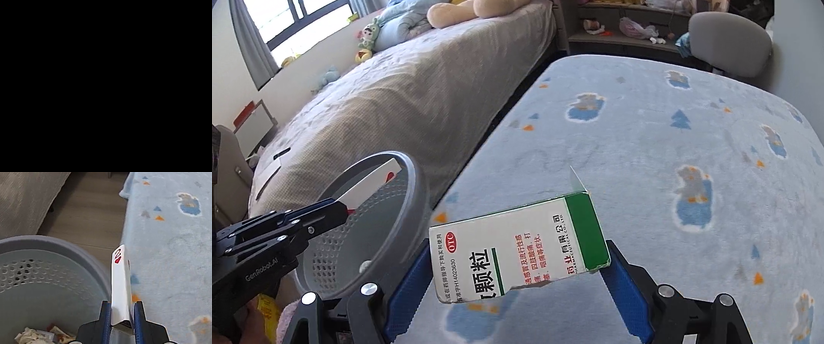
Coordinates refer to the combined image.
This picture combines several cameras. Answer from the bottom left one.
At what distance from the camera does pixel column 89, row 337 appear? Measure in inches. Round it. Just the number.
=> 3
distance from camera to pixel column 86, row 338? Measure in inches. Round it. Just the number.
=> 3
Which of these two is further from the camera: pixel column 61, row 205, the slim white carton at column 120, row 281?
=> pixel column 61, row 205
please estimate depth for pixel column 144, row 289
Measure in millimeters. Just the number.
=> 249
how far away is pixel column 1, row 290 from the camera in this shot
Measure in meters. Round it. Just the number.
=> 0.31
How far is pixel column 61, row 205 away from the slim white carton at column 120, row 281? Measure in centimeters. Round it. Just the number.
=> 105
